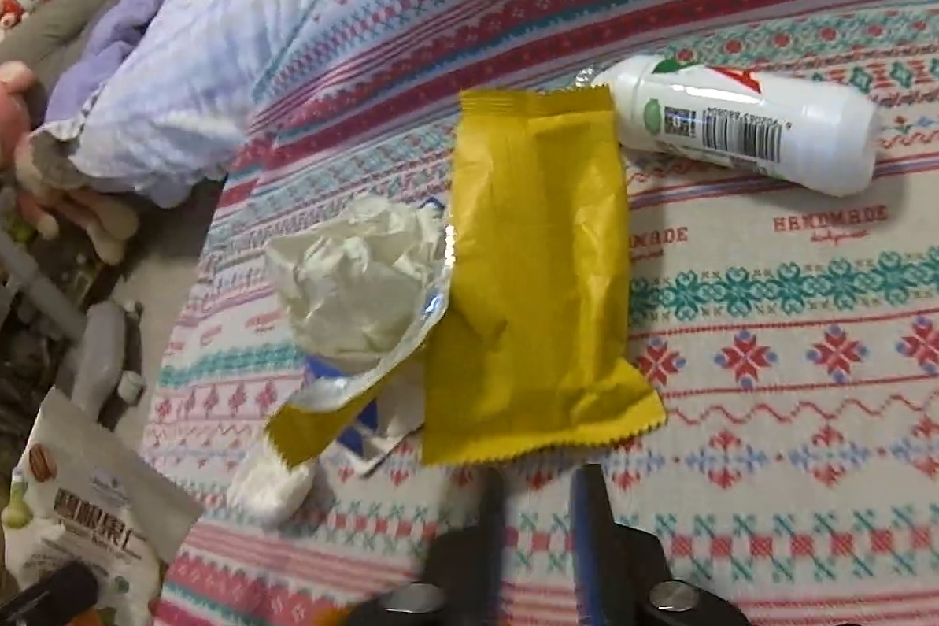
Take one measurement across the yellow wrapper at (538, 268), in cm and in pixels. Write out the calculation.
True size ≈ 10.2 cm
Opposite edges: (533, 93), (544, 446)
Size in pixels = √((544 − 533)² + (446 − 93)²) = 353 px
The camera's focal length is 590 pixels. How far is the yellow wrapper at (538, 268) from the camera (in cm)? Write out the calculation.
Depth = focal length × true size / size in pixels = 590 × 10.2 / 353 = 17.0 cm
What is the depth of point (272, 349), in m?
0.288
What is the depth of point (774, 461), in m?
0.152
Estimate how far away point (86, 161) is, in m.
0.970
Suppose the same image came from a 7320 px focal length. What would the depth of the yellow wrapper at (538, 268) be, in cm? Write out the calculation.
Depth = focal length × true size / size in pixels = 7320 × 10.2 / 353 = 211.5 cm
